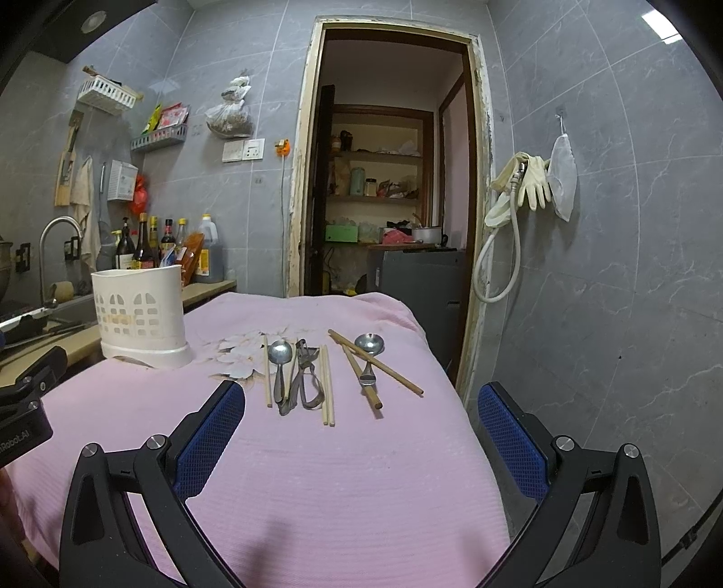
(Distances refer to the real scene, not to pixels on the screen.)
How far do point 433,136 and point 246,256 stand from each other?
1.894 m

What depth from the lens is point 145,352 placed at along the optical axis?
0.951ft

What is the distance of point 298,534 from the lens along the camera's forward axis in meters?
0.119

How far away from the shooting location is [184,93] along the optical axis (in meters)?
0.802

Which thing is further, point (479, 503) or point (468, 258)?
point (468, 258)

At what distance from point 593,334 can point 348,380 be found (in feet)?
2.119

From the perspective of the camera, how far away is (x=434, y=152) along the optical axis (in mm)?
2005

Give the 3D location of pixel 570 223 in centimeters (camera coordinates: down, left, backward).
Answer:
(-22.7, -61.5, -60.8)

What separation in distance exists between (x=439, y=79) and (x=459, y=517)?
100.48 inches

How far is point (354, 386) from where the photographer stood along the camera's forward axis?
30.3cm

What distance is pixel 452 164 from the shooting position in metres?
1.732

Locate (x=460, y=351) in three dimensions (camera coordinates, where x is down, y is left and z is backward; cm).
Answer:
(21.8, -45.2, -116.1)

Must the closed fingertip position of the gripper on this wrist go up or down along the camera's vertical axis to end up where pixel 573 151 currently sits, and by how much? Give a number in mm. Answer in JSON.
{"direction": "up", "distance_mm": 474}

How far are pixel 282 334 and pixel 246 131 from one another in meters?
0.852

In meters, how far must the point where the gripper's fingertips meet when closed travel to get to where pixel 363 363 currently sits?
0.233

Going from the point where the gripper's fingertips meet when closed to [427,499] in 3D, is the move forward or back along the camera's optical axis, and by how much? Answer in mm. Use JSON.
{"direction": "forward", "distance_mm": 21}

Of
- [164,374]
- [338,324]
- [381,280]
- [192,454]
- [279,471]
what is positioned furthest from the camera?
[381,280]

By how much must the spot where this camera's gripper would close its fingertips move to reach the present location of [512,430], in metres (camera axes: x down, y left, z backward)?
(0.006, -0.051, 0.054)

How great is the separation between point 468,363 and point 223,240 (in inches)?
43.79

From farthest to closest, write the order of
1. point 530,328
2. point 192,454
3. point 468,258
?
point 468,258
point 530,328
point 192,454

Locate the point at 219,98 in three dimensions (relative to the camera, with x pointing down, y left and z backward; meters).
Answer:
(-0.854, 0.583, -0.826)

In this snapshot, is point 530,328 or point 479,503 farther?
point 530,328

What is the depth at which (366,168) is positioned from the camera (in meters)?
2.182

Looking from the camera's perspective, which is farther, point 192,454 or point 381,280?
point 381,280

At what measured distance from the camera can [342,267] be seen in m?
2.291

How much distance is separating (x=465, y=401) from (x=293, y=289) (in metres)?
0.879

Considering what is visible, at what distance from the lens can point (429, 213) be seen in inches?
83.10
